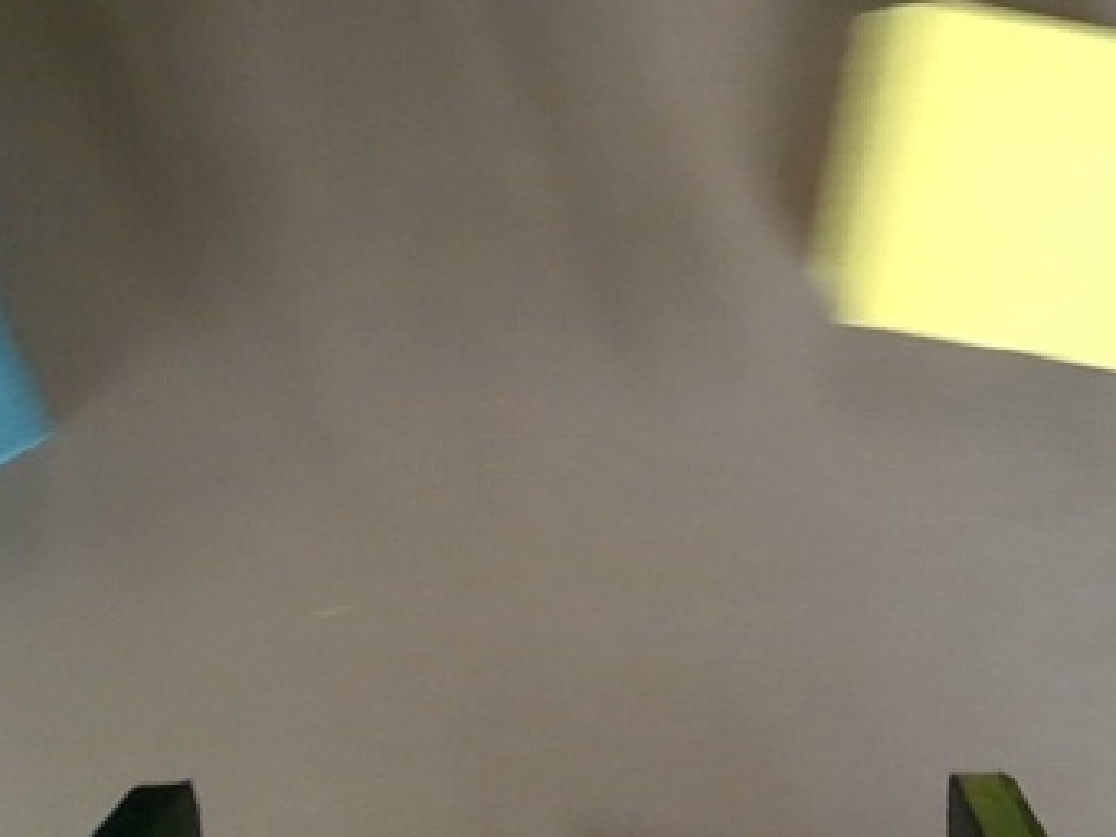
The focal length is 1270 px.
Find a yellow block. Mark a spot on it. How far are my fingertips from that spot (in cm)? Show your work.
Where the fingertips would meet: at (575, 799), depth ≈ 16.4 cm
Yellow block: at (1039, 178), depth ≈ 23.2 cm
Forward = object depth - fingertip depth = 23.2 - 16.4 = 6.8 cm
Right of the fingertips ≈ 8.0 cm
Down from the fingertips ≈ -8.9 cm
Straight-line distance = √(forward² + right² + down²) = √(6.8² + 8.0² + (-8.9)²) = 13.8 cm
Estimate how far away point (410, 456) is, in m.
0.308
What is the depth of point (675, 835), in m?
0.326
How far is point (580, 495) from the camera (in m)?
0.309
